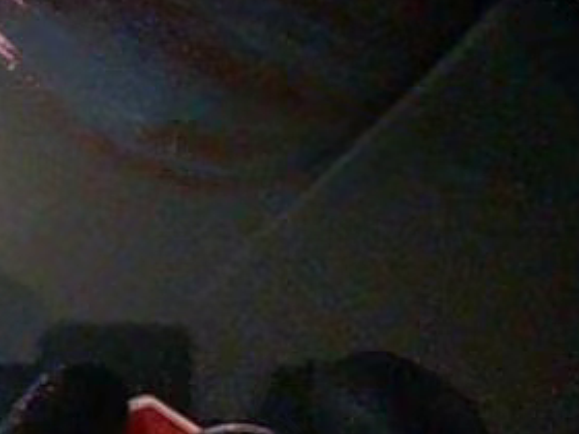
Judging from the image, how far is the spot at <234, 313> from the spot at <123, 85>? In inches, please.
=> 1.4 in
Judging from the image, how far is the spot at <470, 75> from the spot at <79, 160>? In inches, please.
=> 2.2 in
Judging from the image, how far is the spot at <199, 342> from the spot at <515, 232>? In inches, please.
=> 1.8 in
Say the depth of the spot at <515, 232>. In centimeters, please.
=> 12.5 cm
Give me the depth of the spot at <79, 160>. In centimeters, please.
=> 12.0 cm
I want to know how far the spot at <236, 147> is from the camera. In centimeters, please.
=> 12.3 cm
